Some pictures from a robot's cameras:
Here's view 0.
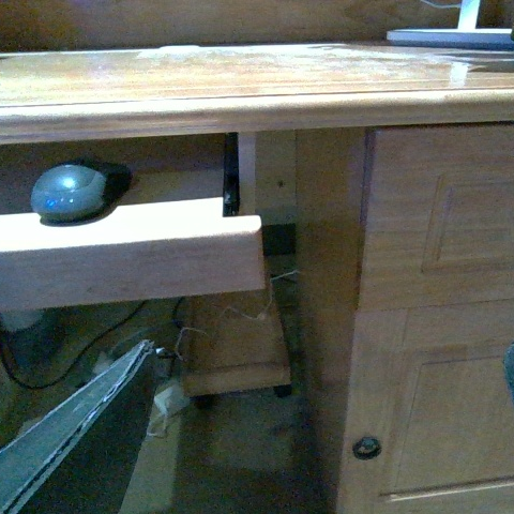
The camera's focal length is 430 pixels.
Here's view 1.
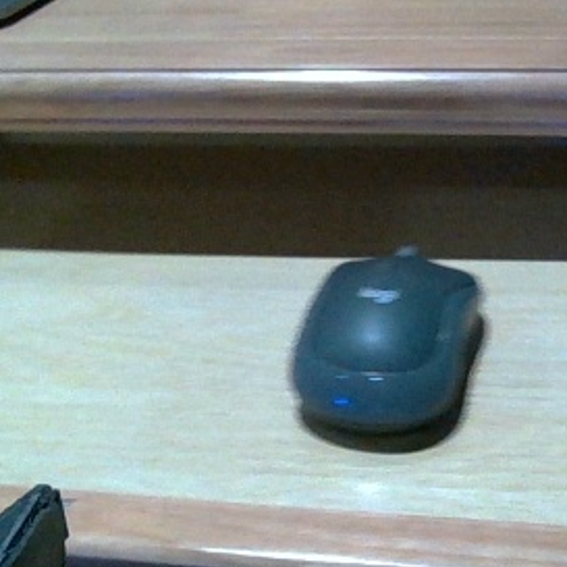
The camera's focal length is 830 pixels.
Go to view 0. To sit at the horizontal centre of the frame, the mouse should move right.
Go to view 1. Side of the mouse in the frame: right.
